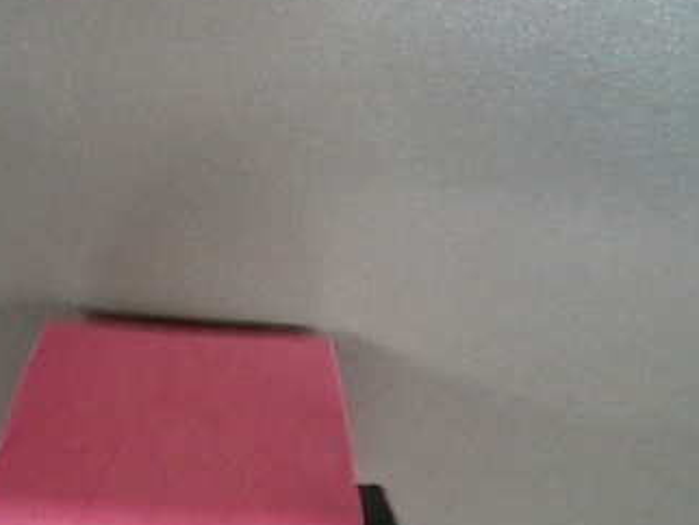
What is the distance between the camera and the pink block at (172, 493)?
Roughly 13.5 cm

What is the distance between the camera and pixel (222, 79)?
Roughly 16.9 cm

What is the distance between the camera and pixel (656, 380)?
Roughly 20.1 cm

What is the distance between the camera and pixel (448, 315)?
Roughly 19.2 cm

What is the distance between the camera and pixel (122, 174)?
Roughly 17.4 cm

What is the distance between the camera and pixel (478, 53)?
Roughly 17.3 cm

